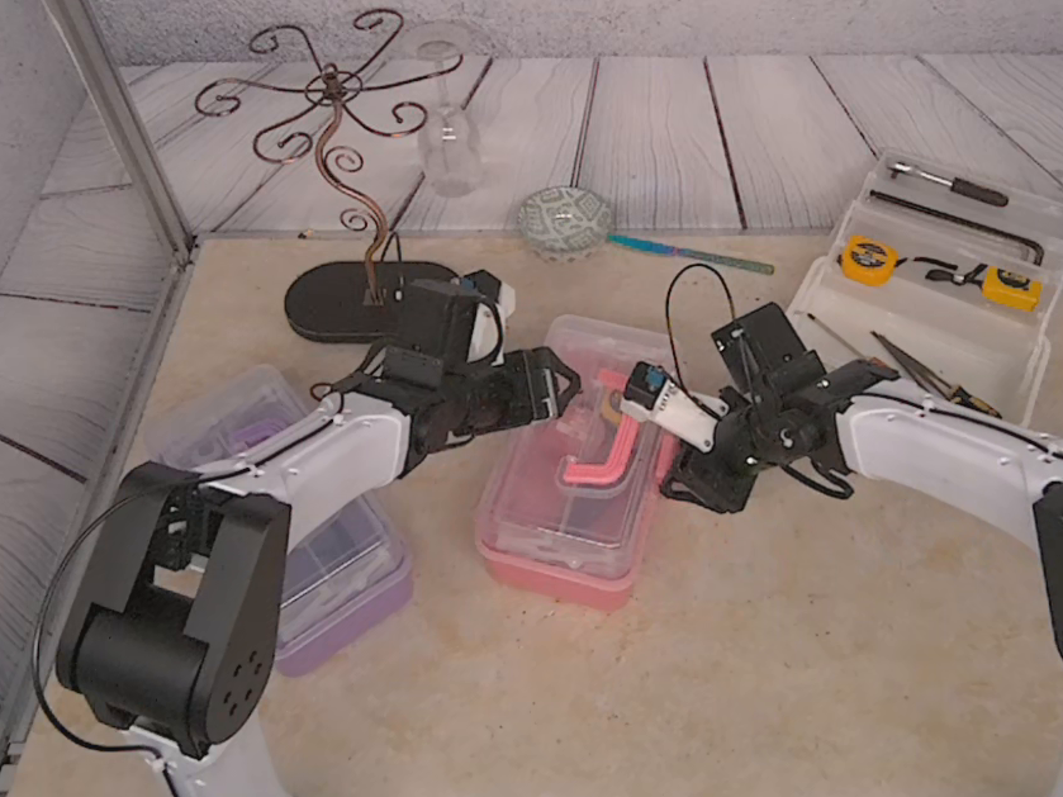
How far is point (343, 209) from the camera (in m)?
1.043
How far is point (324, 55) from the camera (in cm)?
107.4
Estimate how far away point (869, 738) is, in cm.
83.9
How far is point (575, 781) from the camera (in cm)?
80.9
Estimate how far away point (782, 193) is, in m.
1.226
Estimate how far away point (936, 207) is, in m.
1.110
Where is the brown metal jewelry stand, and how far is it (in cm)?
(368, 297), 114.4 cm
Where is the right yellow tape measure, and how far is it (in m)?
(1028, 298), 1.035 m
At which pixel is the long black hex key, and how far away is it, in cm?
(1038, 248), 106.0 cm
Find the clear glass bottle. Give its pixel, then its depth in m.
(451, 148), 1.064 m
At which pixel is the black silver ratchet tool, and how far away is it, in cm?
(896, 167), 114.0 cm
